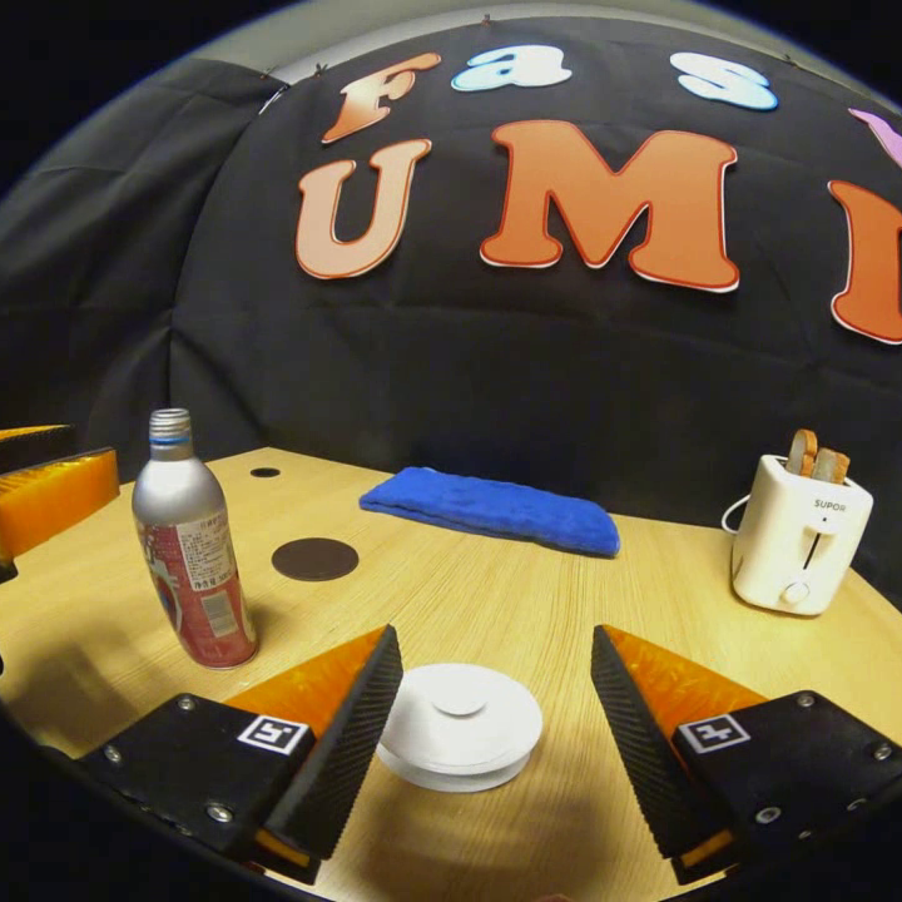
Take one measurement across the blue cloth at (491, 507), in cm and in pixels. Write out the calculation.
Physical span ≈ 37.8 cm
Edges: (376, 486), (616, 531)
Apparent span = √((616 − 376)² + (531 − 486)²) = 244 px
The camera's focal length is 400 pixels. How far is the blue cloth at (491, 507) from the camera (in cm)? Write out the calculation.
Distance from the camera = focal length × physical span / apparent span = 400 × 37.8 / 244 = 62.0 cm
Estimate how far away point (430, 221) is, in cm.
55.1
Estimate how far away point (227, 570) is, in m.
0.212
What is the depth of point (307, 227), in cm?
62.4
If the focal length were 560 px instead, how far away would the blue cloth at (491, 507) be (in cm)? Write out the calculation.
Distance from the camera = focal length × physical span / apparent span = 560 × 37.8 / 244 = 86.8 cm
